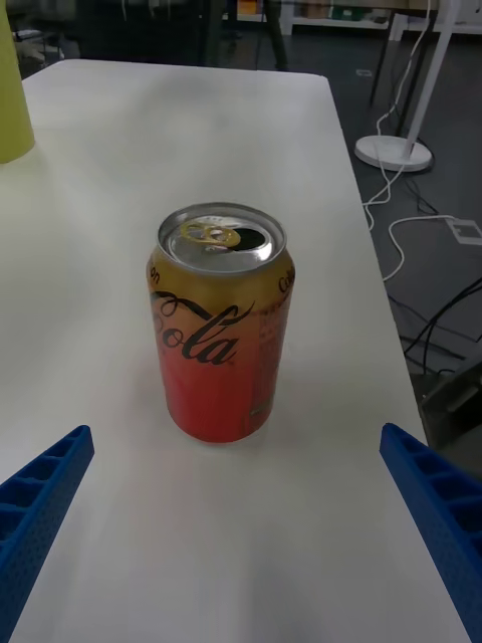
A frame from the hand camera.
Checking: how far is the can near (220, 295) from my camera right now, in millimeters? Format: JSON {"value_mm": 154}
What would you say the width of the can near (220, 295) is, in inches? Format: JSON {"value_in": 2.4}
